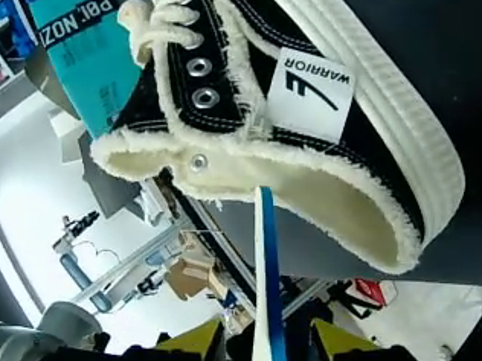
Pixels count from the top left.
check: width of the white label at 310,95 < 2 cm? No.
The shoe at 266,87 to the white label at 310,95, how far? 1.9 cm.
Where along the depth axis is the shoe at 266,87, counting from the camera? 13.2 cm.
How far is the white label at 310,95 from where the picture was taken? 12.9 cm.
